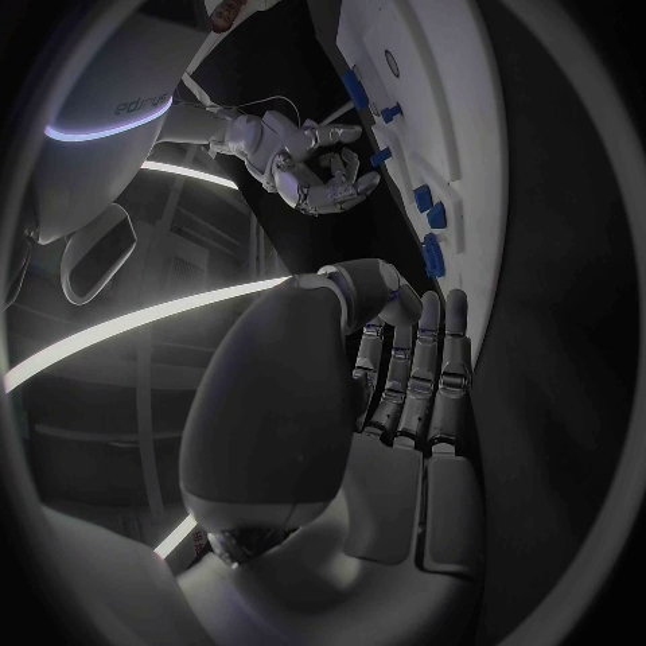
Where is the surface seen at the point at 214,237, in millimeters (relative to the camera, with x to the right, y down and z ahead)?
(-1483, -934, 2086)

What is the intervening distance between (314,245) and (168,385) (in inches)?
63.61

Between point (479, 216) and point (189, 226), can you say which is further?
point (189, 226)

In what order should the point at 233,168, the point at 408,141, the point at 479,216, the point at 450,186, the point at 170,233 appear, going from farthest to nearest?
1. the point at 170,233
2. the point at 233,168
3. the point at 408,141
4. the point at 450,186
5. the point at 479,216

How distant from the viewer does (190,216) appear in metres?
1.790

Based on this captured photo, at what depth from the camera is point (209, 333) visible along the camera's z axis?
1.909m

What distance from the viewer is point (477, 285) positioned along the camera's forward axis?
0.424 feet

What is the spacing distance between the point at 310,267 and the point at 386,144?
138.5 centimetres

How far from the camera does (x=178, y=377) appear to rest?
1.317 meters

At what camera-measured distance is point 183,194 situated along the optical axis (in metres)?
1.706

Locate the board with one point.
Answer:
(458, 108)

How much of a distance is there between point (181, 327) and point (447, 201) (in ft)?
7.337

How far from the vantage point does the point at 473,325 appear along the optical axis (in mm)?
163

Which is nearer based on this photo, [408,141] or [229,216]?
[408,141]

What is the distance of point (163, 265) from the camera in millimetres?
1454

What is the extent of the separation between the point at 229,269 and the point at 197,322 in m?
0.746

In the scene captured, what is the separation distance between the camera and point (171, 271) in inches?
60.40

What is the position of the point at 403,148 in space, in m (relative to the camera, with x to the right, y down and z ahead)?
(0.113, -0.203, 0.202)
